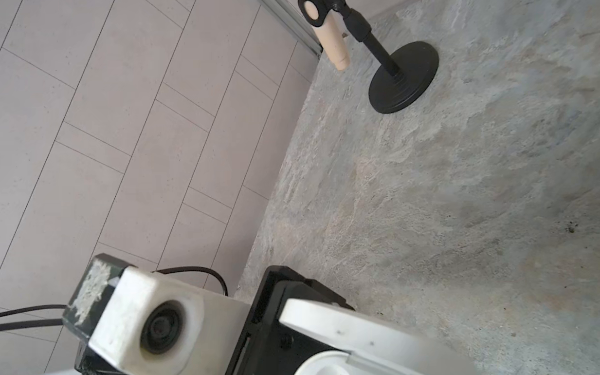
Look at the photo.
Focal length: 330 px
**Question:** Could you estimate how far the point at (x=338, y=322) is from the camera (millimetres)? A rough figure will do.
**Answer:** It's about 95 millimeters away.

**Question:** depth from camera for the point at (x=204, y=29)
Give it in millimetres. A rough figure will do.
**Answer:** The depth is 734 millimeters.

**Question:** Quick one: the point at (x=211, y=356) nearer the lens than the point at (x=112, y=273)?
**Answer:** no

